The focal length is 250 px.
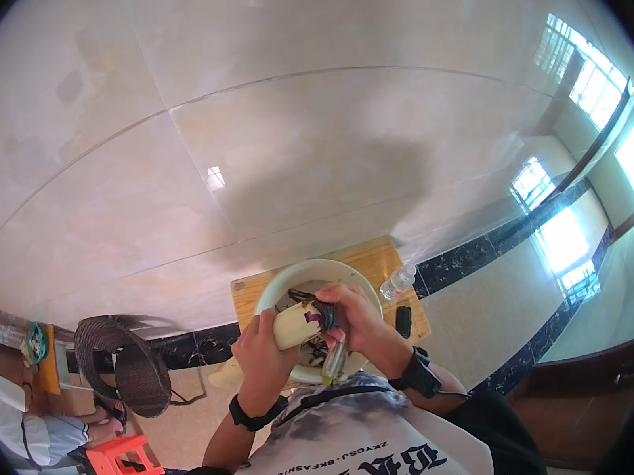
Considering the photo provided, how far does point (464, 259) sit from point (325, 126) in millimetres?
1870

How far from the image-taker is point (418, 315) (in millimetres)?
771

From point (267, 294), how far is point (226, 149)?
0.448 metres

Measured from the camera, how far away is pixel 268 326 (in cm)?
32.2

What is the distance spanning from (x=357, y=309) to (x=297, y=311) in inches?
3.24

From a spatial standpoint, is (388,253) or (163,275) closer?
(163,275)

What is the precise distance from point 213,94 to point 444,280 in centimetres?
185.9

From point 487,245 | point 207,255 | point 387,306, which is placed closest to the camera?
point 207,255

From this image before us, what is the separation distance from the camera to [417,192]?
69.5cm

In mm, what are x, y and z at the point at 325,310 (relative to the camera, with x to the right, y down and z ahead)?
(11, 93, 301)

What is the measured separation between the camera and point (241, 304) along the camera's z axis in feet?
2.499

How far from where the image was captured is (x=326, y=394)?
0.437 m

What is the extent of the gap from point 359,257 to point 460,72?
0.672 meters

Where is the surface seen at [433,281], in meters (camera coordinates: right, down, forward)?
(0.874, 0.327, 1.659)

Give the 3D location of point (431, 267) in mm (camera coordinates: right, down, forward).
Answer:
(872, 232, 1713)

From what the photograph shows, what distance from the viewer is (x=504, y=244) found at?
6.061ft

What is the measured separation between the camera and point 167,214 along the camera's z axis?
411 millimetres

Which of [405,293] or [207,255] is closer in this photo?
[207,255]

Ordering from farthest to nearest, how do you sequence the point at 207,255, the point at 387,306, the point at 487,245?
the point at 487,245, the point at 387,306, the point at 207,255

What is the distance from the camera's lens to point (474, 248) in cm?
181.0

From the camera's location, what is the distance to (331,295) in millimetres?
322

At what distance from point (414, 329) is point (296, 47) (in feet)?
2.736
